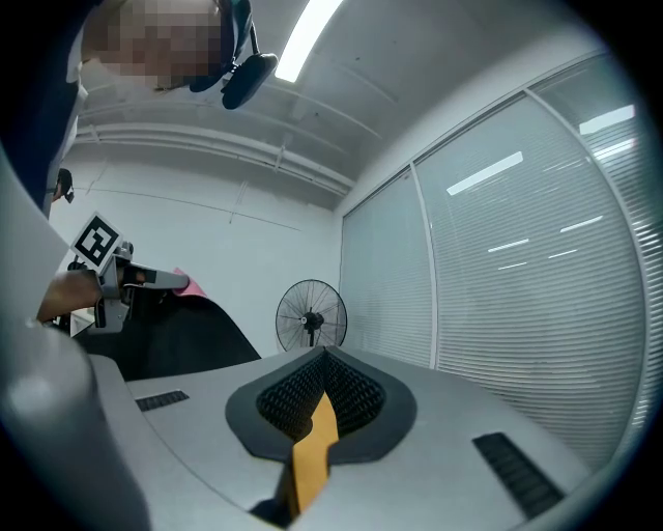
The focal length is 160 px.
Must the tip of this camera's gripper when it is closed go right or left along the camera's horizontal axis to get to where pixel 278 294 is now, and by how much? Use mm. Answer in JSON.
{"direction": "left", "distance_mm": 554}

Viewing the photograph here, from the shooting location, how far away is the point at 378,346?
1078mm

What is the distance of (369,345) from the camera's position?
1.162m

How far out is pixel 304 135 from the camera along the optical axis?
162.9 centimetres

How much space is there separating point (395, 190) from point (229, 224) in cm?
169.1

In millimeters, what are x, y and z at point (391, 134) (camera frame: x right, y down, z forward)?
(641, -1449, 1306)

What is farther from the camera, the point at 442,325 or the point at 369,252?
the point at 369,252

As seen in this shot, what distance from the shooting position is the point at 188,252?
124.1 cm

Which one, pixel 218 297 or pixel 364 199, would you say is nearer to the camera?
pixel 218 297

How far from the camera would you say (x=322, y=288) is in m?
1.426

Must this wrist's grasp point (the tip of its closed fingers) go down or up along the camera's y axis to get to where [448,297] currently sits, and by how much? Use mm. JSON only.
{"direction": "down", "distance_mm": 96}

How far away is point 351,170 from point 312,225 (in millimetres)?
950

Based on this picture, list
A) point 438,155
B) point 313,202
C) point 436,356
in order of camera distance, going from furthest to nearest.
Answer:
point 313,202 → point 438,155 → point 436,356

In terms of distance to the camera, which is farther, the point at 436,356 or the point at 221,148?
the point at 221,148

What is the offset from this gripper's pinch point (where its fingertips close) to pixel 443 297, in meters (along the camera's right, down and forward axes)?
(0.627, 0.098, 0.641)

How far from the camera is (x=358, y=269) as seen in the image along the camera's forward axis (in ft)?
4.825

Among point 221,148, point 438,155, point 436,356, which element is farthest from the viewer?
point 221,148

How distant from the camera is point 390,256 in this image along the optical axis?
1167mm

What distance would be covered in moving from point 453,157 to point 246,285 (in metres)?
2.032

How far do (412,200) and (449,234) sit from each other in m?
0.418

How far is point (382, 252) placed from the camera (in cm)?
123.7

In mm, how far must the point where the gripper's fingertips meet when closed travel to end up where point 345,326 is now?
1237

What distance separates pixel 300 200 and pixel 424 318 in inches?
75.43

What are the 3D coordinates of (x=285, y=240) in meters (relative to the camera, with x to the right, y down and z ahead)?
(-0.531, -0.344, 1.761)

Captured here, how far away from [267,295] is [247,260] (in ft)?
1.375

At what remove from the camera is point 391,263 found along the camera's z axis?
1142 millimetres

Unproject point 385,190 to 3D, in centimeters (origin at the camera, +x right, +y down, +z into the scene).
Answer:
(50.8, -73.6, 131.7)
